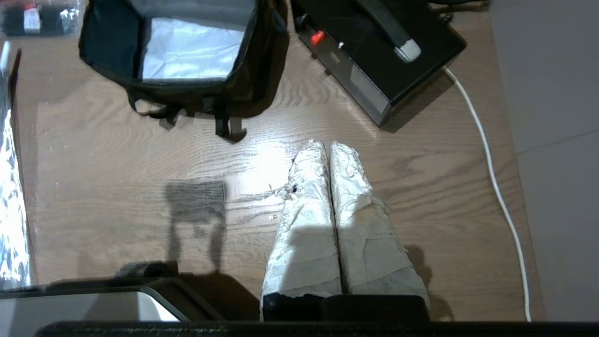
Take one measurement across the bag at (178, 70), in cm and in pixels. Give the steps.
Real span ≈ 32.8 cm
Edge pixels: (95, 70), (271, 70)
Apparent span = 271 - 95 = 176 px
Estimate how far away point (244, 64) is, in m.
0.514
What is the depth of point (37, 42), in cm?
71.3
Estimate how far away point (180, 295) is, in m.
0.425
